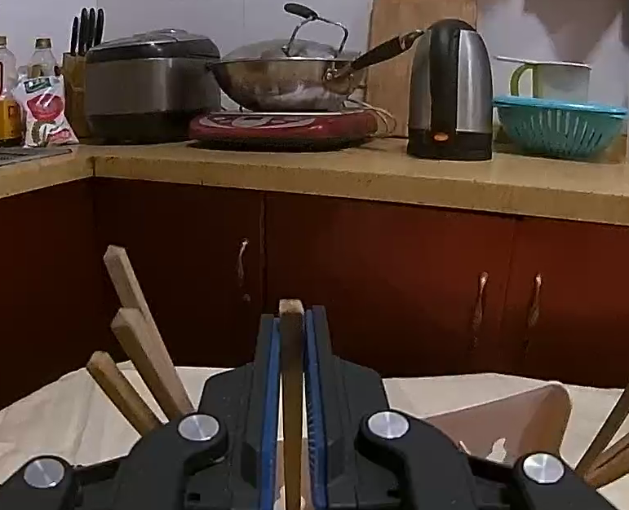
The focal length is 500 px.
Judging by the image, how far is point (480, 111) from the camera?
76.1 centimetres

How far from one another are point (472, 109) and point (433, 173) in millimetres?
174

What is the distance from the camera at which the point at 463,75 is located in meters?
0.729

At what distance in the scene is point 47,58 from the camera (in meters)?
1.038

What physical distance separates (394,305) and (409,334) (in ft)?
0.162

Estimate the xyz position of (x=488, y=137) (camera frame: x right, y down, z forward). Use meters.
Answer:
(0.294, -0.192, 0.789)

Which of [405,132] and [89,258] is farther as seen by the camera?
[405,132]

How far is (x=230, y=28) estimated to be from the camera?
1266 millimetres

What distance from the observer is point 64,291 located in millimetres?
826

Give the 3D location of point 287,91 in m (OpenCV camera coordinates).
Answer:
(-0.049, -0.301, 0.890)

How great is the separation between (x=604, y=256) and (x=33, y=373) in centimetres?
90.6

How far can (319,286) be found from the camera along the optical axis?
740 mm

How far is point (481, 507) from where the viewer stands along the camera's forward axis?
6.9 cm

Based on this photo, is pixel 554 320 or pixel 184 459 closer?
pixel 184 459

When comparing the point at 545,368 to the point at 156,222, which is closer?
the point at 545,368

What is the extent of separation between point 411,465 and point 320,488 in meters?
0.015

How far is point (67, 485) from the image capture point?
0.065 m

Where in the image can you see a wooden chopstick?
(291, 437)
